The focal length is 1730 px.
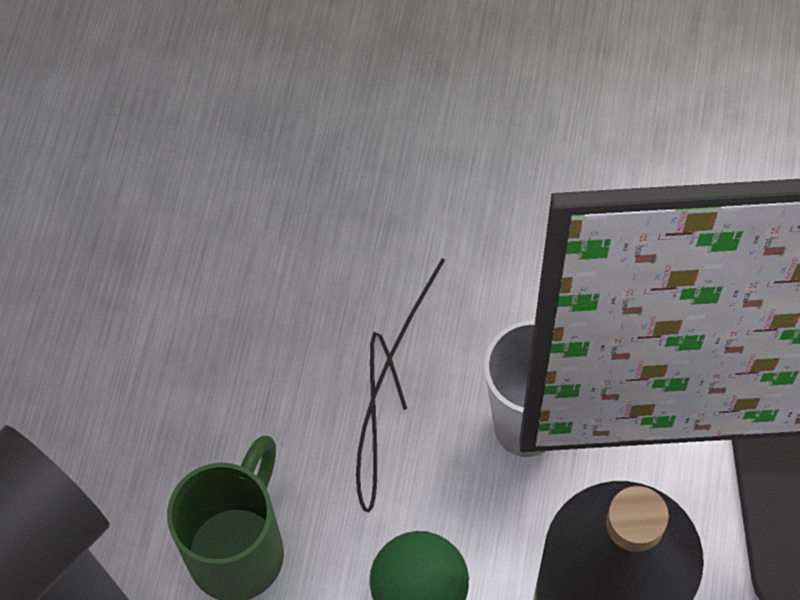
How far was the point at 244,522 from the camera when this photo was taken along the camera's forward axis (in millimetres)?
1203

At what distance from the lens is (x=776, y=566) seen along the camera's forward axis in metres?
1.18

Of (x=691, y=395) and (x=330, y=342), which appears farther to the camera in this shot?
(x=330, y=342)

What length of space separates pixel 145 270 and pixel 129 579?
0.23m

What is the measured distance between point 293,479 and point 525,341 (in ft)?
0.64

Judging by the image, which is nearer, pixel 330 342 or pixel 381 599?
pixel 381 599

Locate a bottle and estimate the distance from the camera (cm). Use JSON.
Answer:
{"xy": [620, 547], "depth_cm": 89.2}

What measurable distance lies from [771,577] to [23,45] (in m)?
0.70

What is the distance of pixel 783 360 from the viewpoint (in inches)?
37.69

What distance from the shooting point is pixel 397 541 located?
1143 mm

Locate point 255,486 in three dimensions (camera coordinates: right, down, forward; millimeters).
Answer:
(-94, 122, 1132)

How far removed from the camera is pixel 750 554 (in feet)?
3.88

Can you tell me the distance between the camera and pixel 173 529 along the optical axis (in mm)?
1105

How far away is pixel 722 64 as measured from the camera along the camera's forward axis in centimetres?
135.1

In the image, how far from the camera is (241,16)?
1.38m

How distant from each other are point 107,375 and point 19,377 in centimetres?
6.4

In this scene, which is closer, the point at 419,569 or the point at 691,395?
the point at 691,395

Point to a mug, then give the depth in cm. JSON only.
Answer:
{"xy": [229, 525], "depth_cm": 120.2}

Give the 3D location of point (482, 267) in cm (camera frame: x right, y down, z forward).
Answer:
(6.1, -2.4, 128.3)
